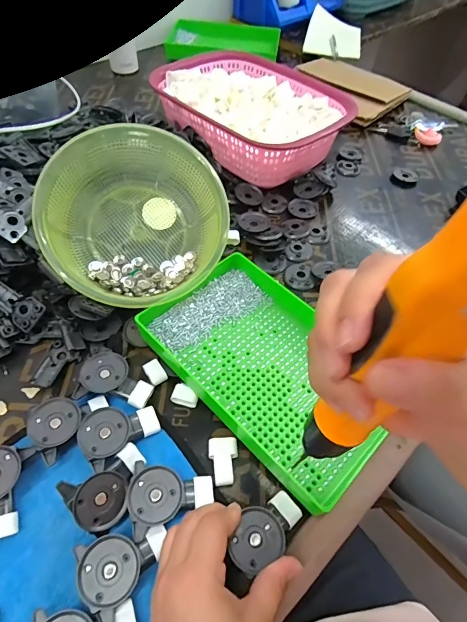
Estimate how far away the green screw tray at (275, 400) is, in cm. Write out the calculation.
Endpoints: (151, 306), (338, 500)
True size ≈ 27.2 cm
Size in the image = √((338 − 151)² + (500 − 306)²) = 269 px
Focal length ≈ 380 px
Distance = focal length × true size ÷ size in the image = 380 × 27.2 ÷ 269 = 38.4 cm
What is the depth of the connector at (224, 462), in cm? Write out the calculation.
Endpoints: (222, 437), (225, 486)
True size ≈ 4.4 cm
Size in the image = √((225 − 222)² + (486 − 437)²) = 49 px
Distance = focal length × true size ÷ size in the image = 380 × 4.4 ÷ 49 = 34.1 cm
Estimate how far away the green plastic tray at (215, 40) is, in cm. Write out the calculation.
Endpoints: (164, 40), (279, 40)
True size ≈ 26.2 cm
Size in the image = 279 − 164 = 115 px
Distance = focal length × true size ÷ size in the image = 380 × 26.2 ÷ 115 = 86.6 cm
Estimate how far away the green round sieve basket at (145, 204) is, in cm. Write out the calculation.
Endpoints: (32, 214), (230, 216)
True size ≈ 22.1 cm
Size in the image = √((230 − 32)² + (216 − 214)²) = 198 px
Distance = focal length × true size ÷ size in the image = 380 × 22.1 ÷ 198 = 42.4 cm
